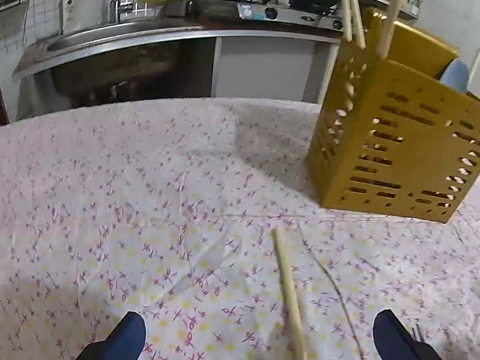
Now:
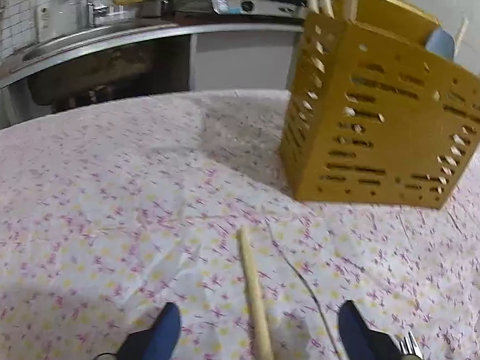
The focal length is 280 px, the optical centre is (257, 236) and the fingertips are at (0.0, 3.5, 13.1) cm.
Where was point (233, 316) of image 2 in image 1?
[269, 302]
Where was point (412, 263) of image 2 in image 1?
[419, 267]
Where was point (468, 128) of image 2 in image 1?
[475, 152]
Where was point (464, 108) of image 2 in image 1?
[473, 134]
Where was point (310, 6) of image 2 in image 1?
[344, 33]
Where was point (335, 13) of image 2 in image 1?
[368, 45]
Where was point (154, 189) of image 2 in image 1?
[197, 188]
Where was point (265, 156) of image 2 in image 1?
[295, 165]
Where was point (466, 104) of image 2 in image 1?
[475, 131]
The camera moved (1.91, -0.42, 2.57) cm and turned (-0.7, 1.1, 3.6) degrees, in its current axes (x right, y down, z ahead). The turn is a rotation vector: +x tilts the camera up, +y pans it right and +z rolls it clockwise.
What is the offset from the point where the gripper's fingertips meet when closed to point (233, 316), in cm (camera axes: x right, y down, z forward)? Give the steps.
Same point in image 1: (269, 302)
Lens distortion: small
With the camera's turn undone = (269, 302) rotated by (0.7, -1.1, -3.6) degrees = (268, 298)
Shift in x = 268 − 233 = 35 px
Pixels from centre = 268 − 257 = 11 px
Depth = (focal length × move right − pixels from centre × move ahead) / shift = (280 × 1.91 − 11 × 2.57) / 35 = (534.8 − 28.27) / 35 = 506.53 / 35 = 14.5 cm
Right of the camera ≈ -1.3 cm
Down from the camera ≈ 4.3 cm
Offset = (right, down, depth) − fingertips = (-1.3, 4.3, 14.5) − (0.0, 3.5, 13.1) = (-1.3, 0.8, 1.4) cm
Between the fingers? maybe
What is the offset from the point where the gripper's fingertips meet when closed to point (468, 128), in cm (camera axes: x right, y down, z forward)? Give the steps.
Same point in image 1: (475, 152)
Lens distortion: too large to triangulate
Estimated depth ≈ 15.7 cm
Right of the camera ≈ 16.2 cm
Down from the camera ≈ -8.3 cm
Offset = (right, down, depth) − fingertips = (16.2, -8.3, 15.7) − (0.0, 3.5, 13.1) = (16.2, -11.8, 2.6) cm
Between the fingers? no
